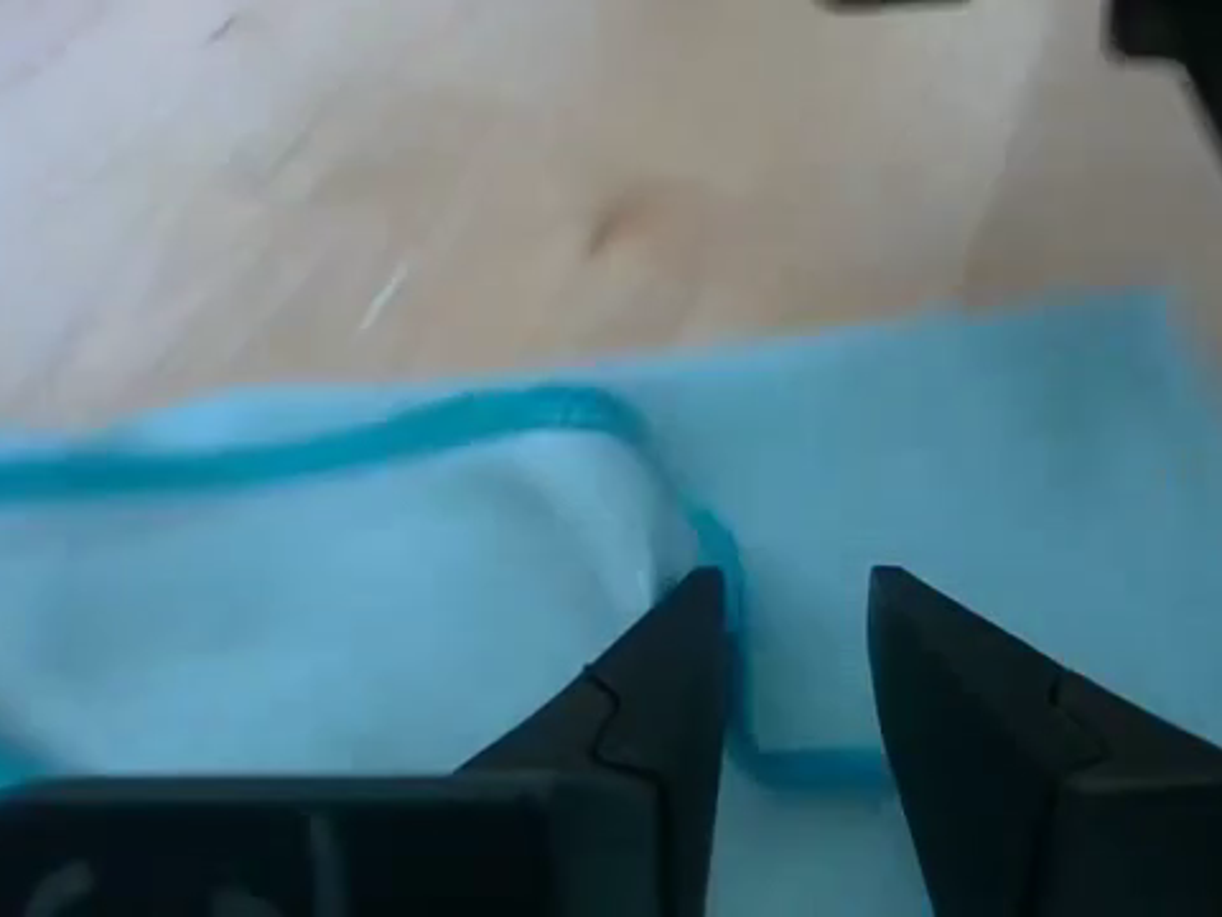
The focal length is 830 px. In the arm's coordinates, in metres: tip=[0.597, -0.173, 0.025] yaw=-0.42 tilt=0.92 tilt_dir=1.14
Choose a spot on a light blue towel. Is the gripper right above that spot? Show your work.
Light blue towel: at (1004, 454)
Spot straight below the gripper: (789, 659)
Offset right in the image ≈ 0.038 m
Offset up in the image ≈ 0.035 m
Image right, in the arm's axes = (cos(yaw), sin(yaw)) = (cos(-0.42), sin(-0.42)) = (0.913, -0.408)
Image up, in the arm's axes = (-sin(yaw), cos(yaw)) = (0.408, 0.913)
Move = offset right × image right + offset up × image up = 0.038 × (0.913, -0.408) + 0.035 × (0.408, 0.913) = (0.049, 0.016) m
Target = tip + move = (0.597, -0.173) + (0.049, 0.016) = (0.646, -0.157) m
Length of the move = √(0.049² + 0.016²) = 0.052 m
Lined up (within 0.02 m)? 0.052 ≥ 0.02, so no
